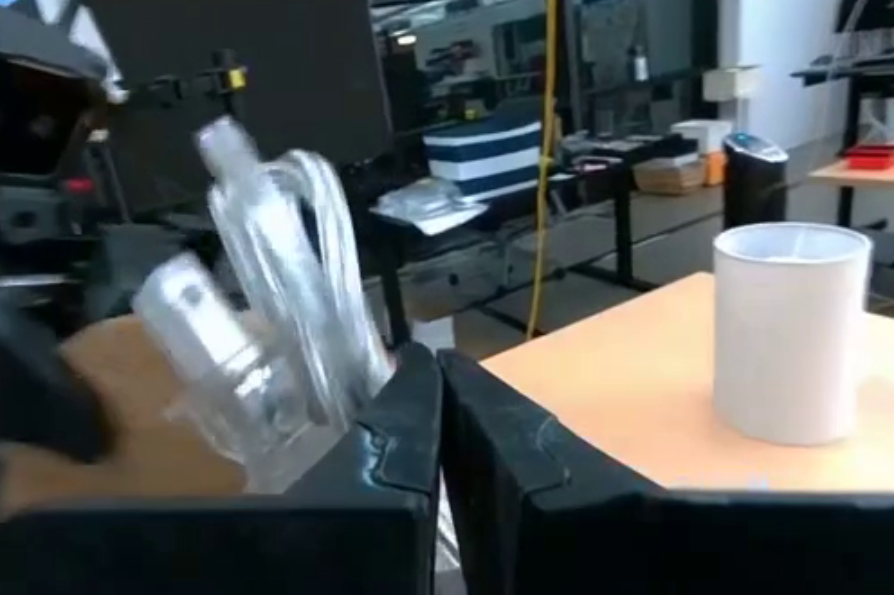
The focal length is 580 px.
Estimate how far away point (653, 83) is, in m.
4.814
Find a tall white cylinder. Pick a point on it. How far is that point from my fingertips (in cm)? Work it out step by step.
Where the fingertips would meet: at (442, 371), depth ~ 10.9 cm
Tall white cylinder: at (792, 267), depth ~ 64.1 cm
Forward = object depth - fingertip depth = 64.1 - 10.9 = 53.2 cm
Right of the fingertips ~ 43.9 cm
Down from the fingertips ~ -2.4 cm
Total distance = sqrt(forward**2 + right**2 + down**2) = sqrt(53.2**2 + 43.9**2 + (-2.4)**2) = 69.0 cm
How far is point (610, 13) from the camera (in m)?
4.550
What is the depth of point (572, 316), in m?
2.910
